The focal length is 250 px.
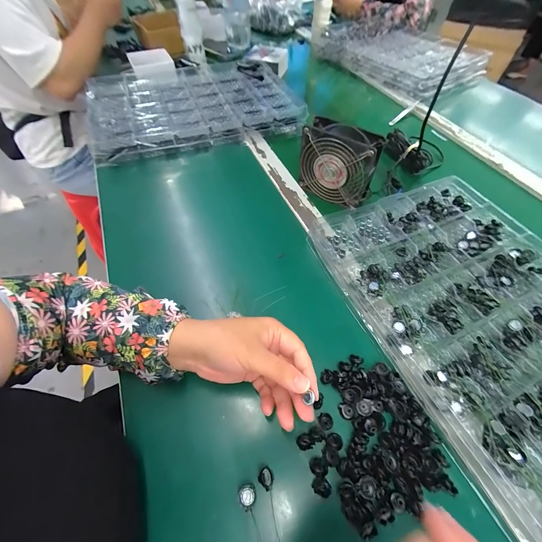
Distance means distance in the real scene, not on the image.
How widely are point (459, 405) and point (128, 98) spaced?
2.758ft

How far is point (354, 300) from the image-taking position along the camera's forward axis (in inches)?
13.81

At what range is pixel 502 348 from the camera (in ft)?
0.955

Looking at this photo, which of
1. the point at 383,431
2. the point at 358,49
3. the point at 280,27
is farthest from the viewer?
the point at 280,27

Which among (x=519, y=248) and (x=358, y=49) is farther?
(x=358, y=49)

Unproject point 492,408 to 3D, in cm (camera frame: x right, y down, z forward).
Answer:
(22.5, 14.0, 25.9)

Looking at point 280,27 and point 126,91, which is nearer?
point 126,91

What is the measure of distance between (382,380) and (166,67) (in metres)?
0.865

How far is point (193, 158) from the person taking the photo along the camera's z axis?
53.6 centimetres

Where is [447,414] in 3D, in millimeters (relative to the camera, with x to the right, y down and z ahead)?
(185, 150, 266)

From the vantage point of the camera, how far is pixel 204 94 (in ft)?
2.061

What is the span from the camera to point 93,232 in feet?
3.630

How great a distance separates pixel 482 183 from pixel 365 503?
0.615 meters

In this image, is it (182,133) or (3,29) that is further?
(3,29)

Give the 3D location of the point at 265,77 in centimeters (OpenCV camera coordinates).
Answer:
(-1.4, -51.5, 67.7)

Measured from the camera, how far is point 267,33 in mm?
1024

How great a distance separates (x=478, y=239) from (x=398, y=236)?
120 millimetres

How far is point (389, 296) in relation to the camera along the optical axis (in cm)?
32.9

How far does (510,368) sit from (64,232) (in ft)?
6.255

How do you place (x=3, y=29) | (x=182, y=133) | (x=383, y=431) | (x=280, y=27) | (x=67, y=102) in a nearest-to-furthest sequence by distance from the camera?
1. (x=383, y=431)
2. (x=182, y=133)
3. (x=3, y=29)
4. (x=67, y=102)
5. (x=280, y=27)

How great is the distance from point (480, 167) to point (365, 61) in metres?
0.508

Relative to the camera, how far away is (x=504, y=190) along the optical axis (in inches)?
20.29

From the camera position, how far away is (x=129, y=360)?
0.792 feet
